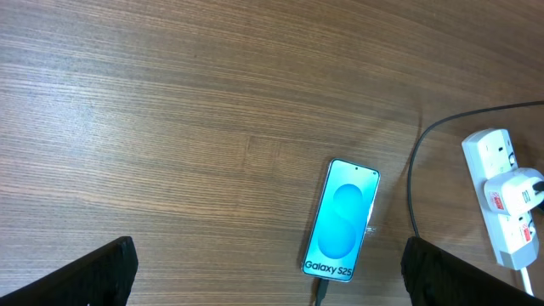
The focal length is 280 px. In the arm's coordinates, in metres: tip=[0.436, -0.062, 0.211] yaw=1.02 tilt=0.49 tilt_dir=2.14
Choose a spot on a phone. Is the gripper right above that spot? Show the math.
Phone: at (350, 188)
Where the gripper would land: (226, 179)
Offset right in the picture ≈ 0.151 m
Offset up in the picture ≈ -0.011 m
Picture right, in the arm's axes = (cos(yaw), sin(yaw)) = (cos(1.02), sin(1.02)) = (0.523, 0.852)
Picture up, in the arm's axes = (-sin(yaw), cos(yaw)) = (-0.852, 0.523)
Move = offset right × picture right + offset up × picture up = 0.151 × (0.523, 0.852) + (-0.011) × (-0.852, 0.523) = (0.088, 0.123) m
New position = tip + move = (0.436, -0.062) + (0.088, 0.123) = (0.524, 0.061) m
Length of the move = √(0.088² + 0.123²) = 0.151 m
Lined up (within 0.02 m)? 0.151 ≥ 0.02, so no
